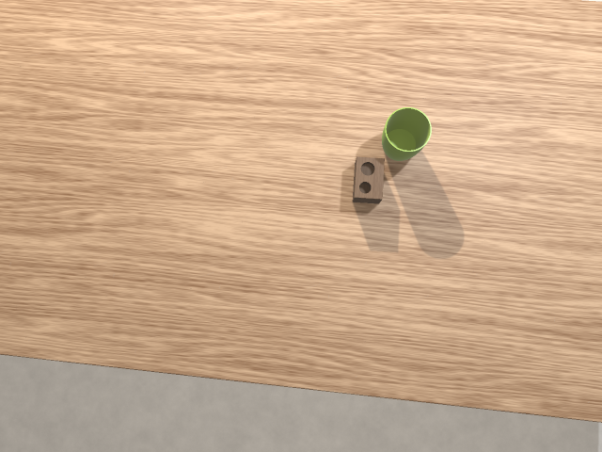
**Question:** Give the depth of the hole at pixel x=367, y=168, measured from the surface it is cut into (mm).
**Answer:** 11

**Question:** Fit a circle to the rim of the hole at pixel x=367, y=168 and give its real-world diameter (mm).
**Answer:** 25

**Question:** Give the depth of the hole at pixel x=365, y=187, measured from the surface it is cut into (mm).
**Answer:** 18

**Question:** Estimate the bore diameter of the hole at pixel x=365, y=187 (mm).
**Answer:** 21

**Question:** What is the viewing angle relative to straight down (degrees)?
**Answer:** 8

